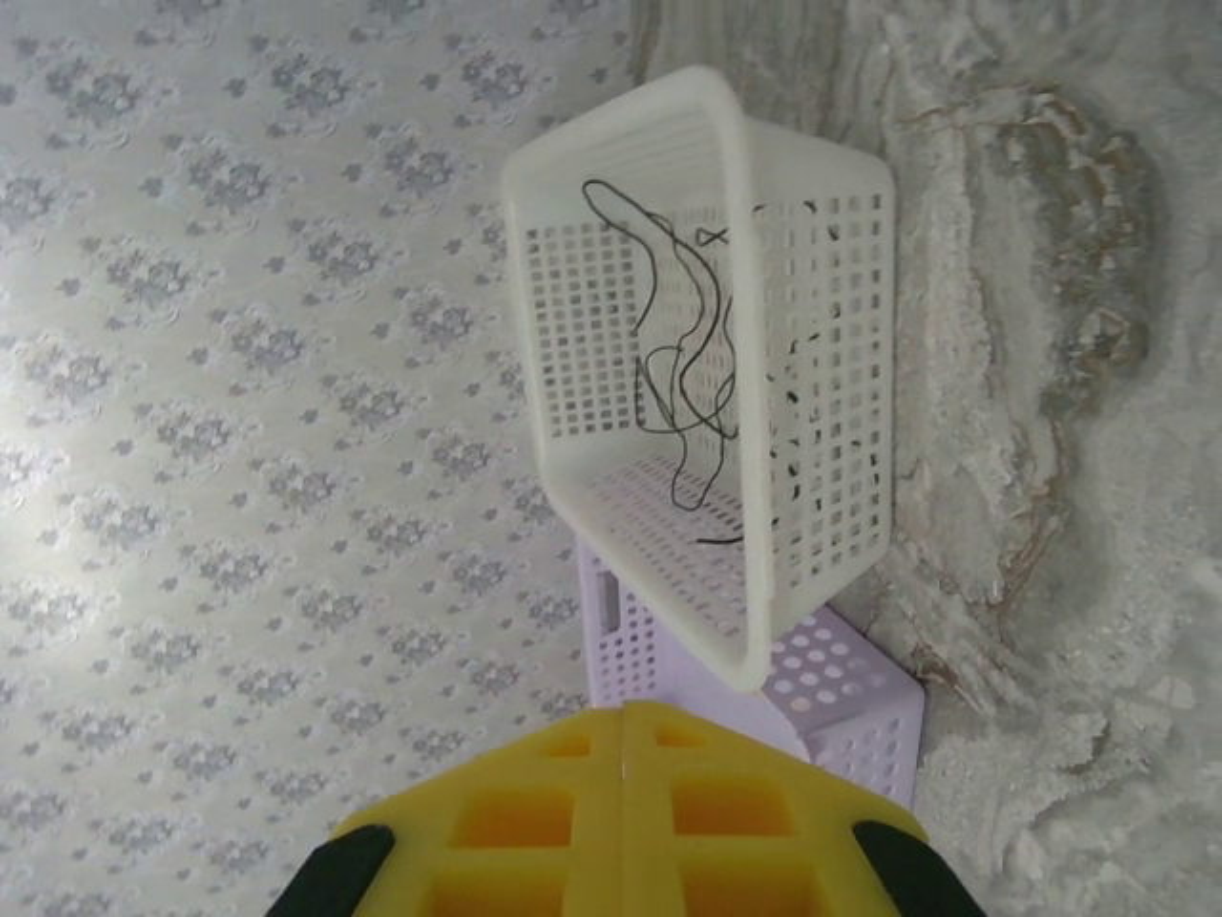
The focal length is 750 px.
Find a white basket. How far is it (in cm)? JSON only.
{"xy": [804, 205], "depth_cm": 28.8}
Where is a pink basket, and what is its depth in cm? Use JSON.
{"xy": [837, 705], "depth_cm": 36.1}
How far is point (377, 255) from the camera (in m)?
0.561
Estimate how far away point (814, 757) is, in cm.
34.1
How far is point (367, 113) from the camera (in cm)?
52.7
